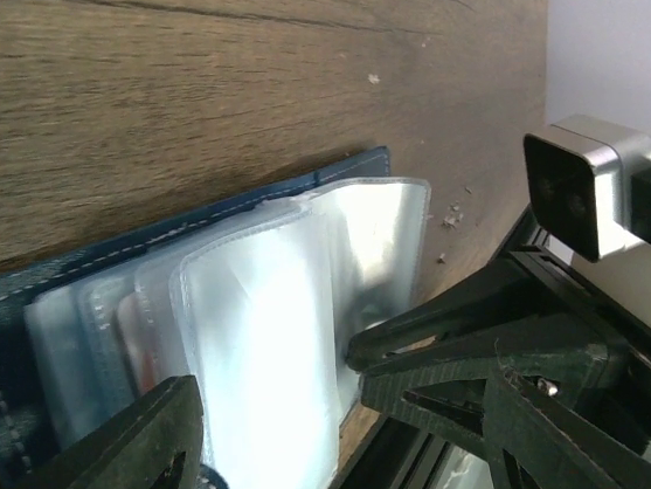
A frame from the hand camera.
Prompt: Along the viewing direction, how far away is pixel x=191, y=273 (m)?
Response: 0.10

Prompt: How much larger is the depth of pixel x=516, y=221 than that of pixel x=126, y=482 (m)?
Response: 0.40

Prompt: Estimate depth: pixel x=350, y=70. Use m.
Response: 0.18

